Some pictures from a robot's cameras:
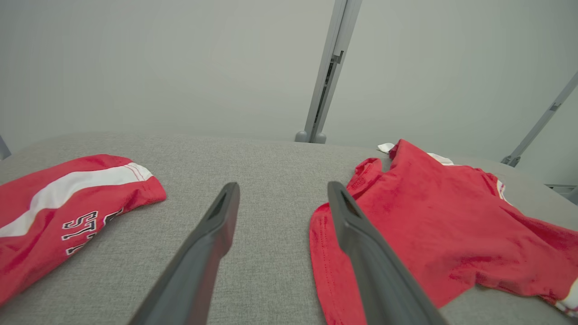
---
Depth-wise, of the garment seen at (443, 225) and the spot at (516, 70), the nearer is the garment seen at (443, 225).
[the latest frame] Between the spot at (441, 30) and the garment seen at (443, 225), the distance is 0.663 m.
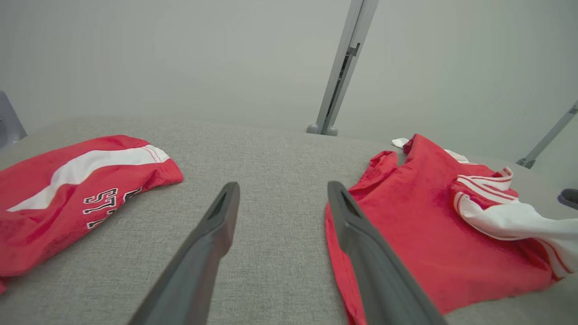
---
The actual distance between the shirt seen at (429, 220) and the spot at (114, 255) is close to 0.317 m.
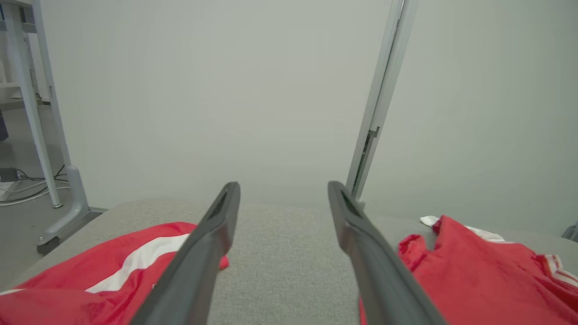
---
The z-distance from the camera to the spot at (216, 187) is 0.788 m.
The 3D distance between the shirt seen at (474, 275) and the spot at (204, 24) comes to 0.794 m.
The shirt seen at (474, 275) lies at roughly 0.300 m from the camera.
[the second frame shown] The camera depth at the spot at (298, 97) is 0.706 m.
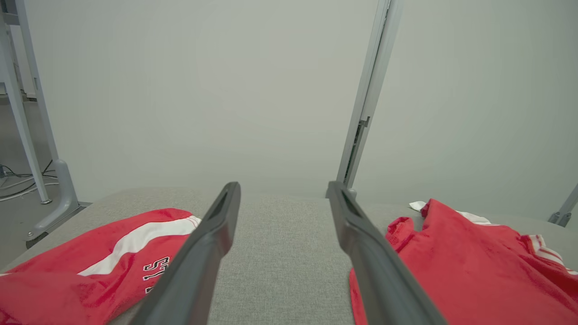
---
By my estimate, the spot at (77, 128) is 0.688 m from the camera.
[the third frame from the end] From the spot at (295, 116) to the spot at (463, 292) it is 0.643 m.
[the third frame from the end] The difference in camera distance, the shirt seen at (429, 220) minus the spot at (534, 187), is -0.178 m.
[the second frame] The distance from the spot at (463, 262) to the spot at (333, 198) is 0.218 m.
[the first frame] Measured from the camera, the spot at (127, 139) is 0.353 m away.
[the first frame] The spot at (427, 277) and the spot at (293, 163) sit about 0.225 m from each other.
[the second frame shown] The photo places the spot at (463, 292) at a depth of 0.197 m.
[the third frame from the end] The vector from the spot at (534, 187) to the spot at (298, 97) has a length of 0.612 m.
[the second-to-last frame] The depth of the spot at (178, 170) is 0.761 m.
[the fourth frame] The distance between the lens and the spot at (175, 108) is 0.680 m.
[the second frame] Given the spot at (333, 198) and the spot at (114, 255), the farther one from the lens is the spot at (114, 255).
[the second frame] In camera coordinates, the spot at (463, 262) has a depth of 0.222 m.
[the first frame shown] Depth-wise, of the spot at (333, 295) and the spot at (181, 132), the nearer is the spot at (333, 295).
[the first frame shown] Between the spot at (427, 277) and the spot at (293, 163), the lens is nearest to the spot at (427, 277).
